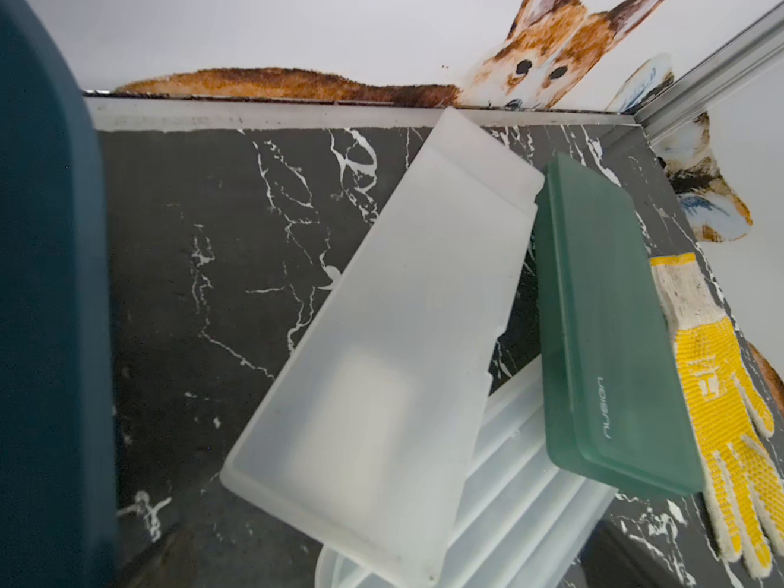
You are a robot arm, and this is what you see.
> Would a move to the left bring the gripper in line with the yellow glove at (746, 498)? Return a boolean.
false
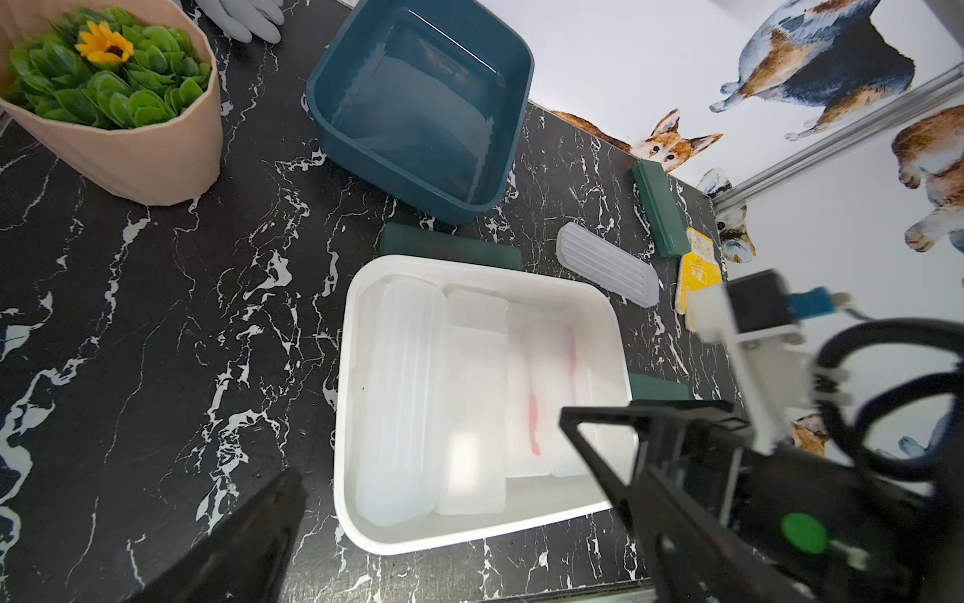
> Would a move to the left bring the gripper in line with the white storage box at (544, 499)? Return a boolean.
false
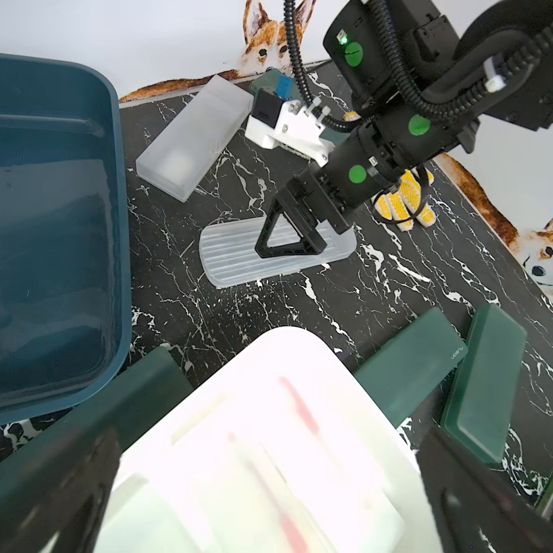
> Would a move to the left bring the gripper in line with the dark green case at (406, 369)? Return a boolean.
false
